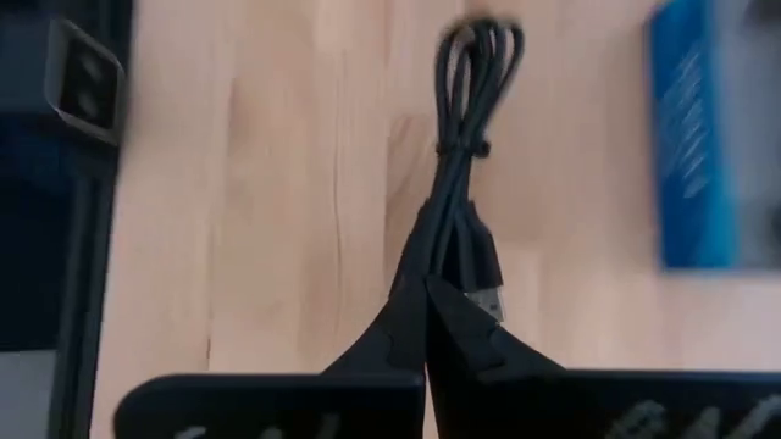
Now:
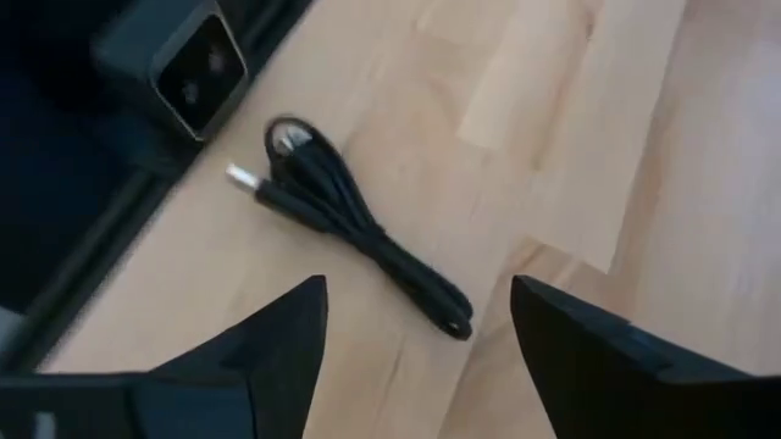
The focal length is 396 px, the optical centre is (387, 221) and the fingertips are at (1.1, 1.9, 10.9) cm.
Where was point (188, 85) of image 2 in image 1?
[82, 97]
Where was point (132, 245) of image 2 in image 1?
[111, 236]
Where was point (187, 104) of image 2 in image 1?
[90, 112]
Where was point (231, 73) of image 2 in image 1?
[108, 72]
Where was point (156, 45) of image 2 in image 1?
[40, 77]
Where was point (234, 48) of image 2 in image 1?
[99, 50]
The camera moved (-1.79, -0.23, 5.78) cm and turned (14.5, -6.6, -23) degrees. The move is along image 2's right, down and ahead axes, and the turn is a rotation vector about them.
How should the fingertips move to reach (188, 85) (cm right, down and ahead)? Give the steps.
In image 1: (82, 97)
Lens distortion: small
Without the rotation = (82, 97) rotated by (-14.5, 6.6, 23) degrees = (209, 119)
Parallax in y = 119 - 85 = 34 px
Pixels from centre = 119 - 221 = -102 px
Depth = (focal length * move down - pixels from centre * move ahead) / parallax = (396 * (-0.23) - (-102) * 5.78) / 34 = (-91.08 - (-589.56)) / 34 = 498.48 / 34 = 14.7 cm
Right of the camera = (x - centre x) * depth / focal length = (188 - 387) * 14.7 / 396 = -7.4 cm
Down from the camera = (y - centre y) * depth / focal length = (85 - 221) * 14.7 / 396 = -5.0 cm
From the fingertips = (right, down, depth) - fingertips = (-7.4, -5.0, 14.7) - (1.1, 1.9, 10.9) = (-8.5, -6.9, 3.8) cm
Between the fingers? no
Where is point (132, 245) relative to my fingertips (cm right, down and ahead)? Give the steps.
In image 1: (111, 236)
Lens distortion: small
Without the rotation = (111, 236) rotated by (-14.5, 6.6, 23) degrees = (167, 236)
Parallax in x = 167 - 132 = 35 px
Pixels from centre = 167 - 387 = -220 px
Depth = (focal length * move right - pixels from centre * move ahead) / parallax = (396 * (-1.79) - (-220) * 5.78) / 35 = (-708.84 - (-1271.6)) / 35 = 562.76 / 35 = 16.1 cm
Right of the camera = (x - centre x) * depth / focal length = (132 - 387) * 16.1 / 396 = -10.4 cm
Down from the camera = (y - centre y) * depth / focal length = (245 - 221) * 16.1 / 396 = 1.0 cm
From the fingertips = (right, down, depth) - fingertips = (-10.4, 1.0, 16.1) - (1.1, 1.9, 10.9) = (-11.5, -0.9, 5.2) cm
Between the fingers? no
